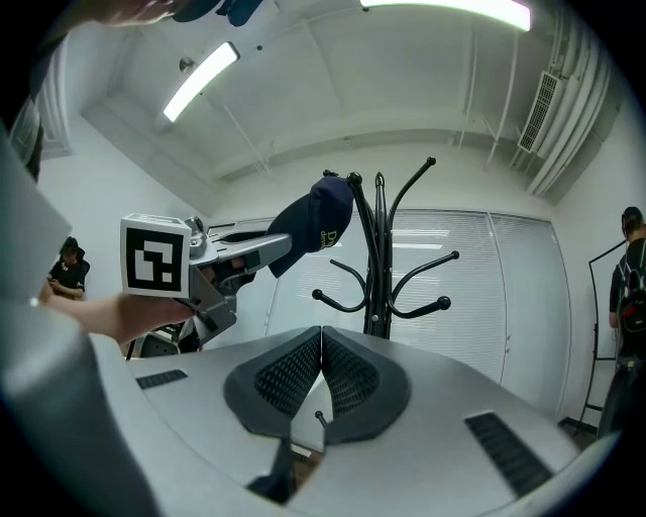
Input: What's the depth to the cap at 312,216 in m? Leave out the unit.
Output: 0.22
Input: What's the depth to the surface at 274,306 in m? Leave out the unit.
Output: 1.43
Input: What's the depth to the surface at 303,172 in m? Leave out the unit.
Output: 1.93
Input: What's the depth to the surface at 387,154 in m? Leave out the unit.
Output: 1.60
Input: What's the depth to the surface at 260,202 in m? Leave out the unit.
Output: 1.99
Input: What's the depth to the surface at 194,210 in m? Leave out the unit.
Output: 2.07
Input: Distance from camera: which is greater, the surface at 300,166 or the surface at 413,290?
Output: surface at 300,166
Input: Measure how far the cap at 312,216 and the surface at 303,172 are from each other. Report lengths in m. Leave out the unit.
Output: 2.04
